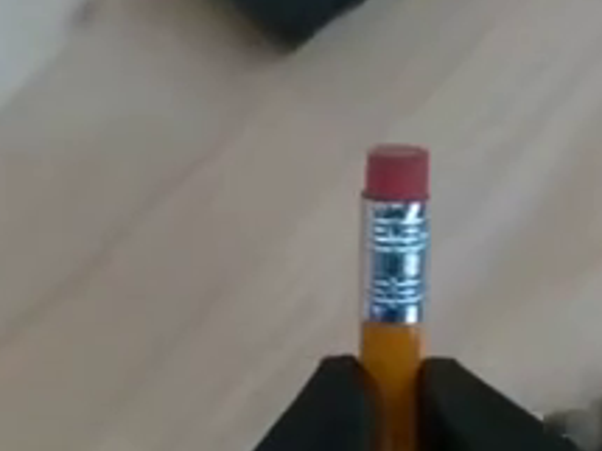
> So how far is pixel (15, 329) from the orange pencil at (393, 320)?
7.0 cm
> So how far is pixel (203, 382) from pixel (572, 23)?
9.4 cm
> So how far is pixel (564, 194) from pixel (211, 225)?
6.6 cm
